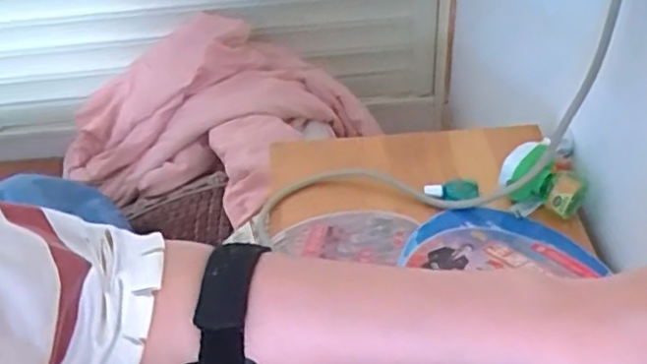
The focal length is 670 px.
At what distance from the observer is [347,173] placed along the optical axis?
758 millimetres

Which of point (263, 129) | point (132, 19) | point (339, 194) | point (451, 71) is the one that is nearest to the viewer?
point (339, 194)

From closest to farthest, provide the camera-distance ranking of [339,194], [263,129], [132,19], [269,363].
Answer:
1. [269,363]
2. [339,194]
3. [263,129]
4. [132,19]

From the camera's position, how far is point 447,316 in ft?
0.898

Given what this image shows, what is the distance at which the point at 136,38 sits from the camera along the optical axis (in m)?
1.350

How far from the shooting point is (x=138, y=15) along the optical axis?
4.218 feet

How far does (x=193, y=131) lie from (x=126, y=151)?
14.1cm

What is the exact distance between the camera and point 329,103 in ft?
4.175

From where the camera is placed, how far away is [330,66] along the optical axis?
142.3 cm

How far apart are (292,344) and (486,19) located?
1191 mm

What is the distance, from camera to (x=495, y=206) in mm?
713

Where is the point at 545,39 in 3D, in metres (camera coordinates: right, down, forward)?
(0.458, -0.294, 1.393)

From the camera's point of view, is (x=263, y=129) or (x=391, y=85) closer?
(x=263, y=129)

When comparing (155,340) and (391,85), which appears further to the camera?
(391,85)

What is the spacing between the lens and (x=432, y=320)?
0.275 m

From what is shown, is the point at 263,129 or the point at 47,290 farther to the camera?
the point at 263,129

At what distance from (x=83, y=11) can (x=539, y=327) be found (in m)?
1.210

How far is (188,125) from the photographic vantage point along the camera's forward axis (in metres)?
1.199

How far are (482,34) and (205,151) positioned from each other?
0.617m

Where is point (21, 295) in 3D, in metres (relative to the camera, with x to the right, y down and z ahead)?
(-0.116, 0.044, 0.259)

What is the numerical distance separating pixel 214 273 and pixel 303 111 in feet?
3.180

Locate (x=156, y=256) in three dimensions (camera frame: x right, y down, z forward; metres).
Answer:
(-0.075, 0.034, 0.304)

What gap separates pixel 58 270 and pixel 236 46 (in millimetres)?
1049
